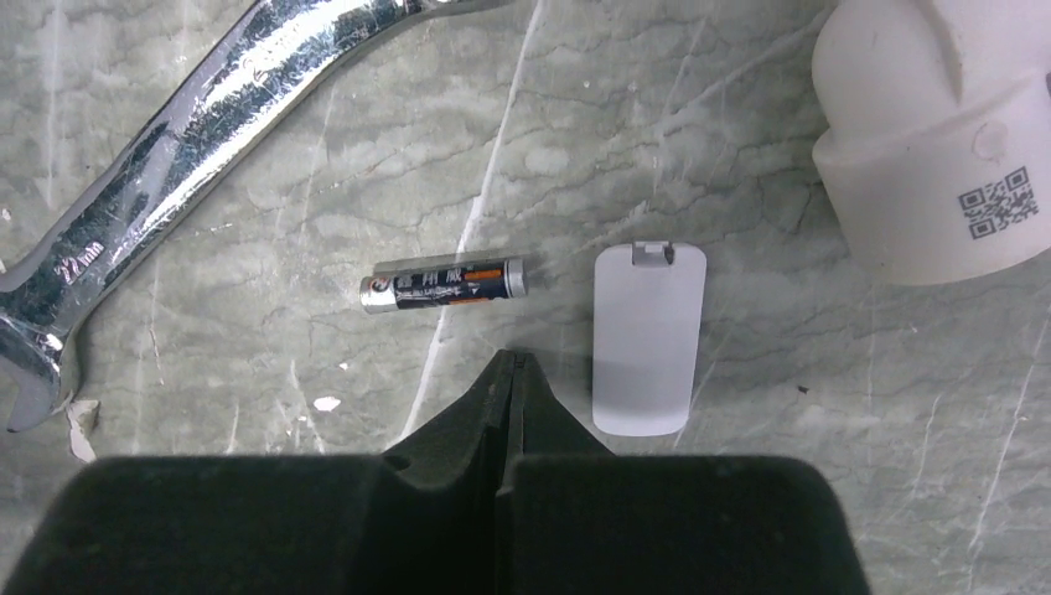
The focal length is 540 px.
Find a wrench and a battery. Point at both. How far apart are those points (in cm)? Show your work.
Wrench: pixel (294, 37), depth ≈ 11.5 cm
Battery: pixel (483, 279), depth ≈ 13.6 cm
Offset across the image ≈ 6.5 cm
Depth offset = 13.6 - 11.5 = 2.1 cm
Total distance = √(offset across the image² + depth offset²) = √(6.5² + 2.1²) = 6.8 cm
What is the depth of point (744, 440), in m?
0.160
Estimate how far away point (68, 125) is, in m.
0.131
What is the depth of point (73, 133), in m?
0.132
